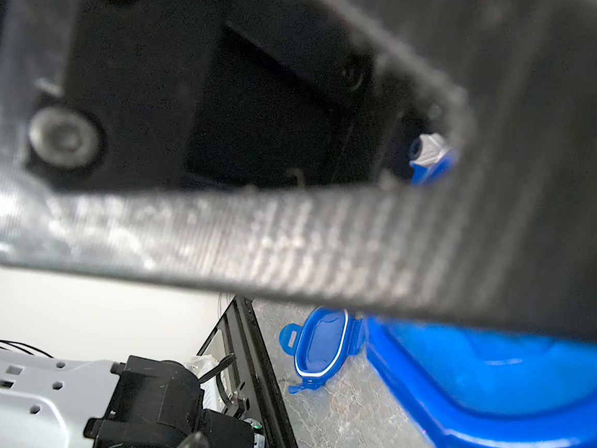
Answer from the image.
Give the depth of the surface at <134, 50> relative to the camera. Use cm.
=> 5.2cm
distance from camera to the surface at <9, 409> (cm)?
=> 25.5cm
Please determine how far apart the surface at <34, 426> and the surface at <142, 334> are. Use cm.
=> 37.4cm
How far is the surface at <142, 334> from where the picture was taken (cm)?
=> 62.0cm
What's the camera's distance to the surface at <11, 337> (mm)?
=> 560mm
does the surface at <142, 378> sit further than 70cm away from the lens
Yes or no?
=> no
